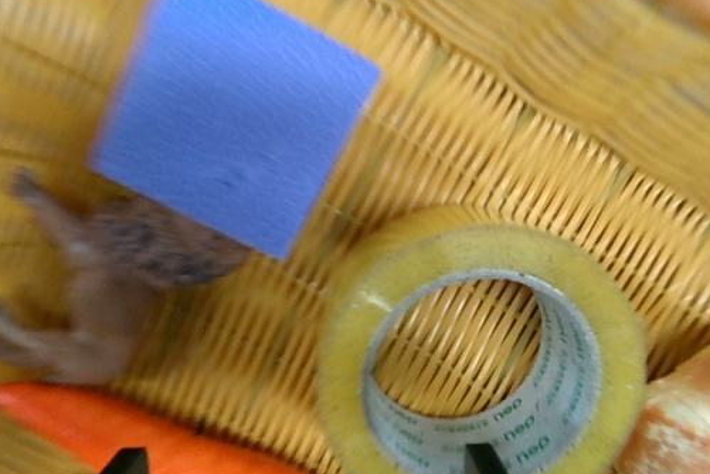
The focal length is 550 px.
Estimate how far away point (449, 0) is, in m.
0.180
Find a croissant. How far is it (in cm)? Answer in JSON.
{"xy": [699, 464], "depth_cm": 19.8}
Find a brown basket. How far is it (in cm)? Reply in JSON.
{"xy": [550, 100], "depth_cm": 20.2}
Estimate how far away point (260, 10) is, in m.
0.139
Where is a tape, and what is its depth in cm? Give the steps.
Location: (557, 433)
Edges: (326, 325), (630, 428)
Size in pixels = √((630 − 326)² + (428 − 325)²) = 321 px
Real size ≈ 11.3 cm
Depth = focal length × real size / size in pixels = 550 × 11.3 / 321 = 19.4 cm
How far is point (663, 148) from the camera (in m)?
0.197
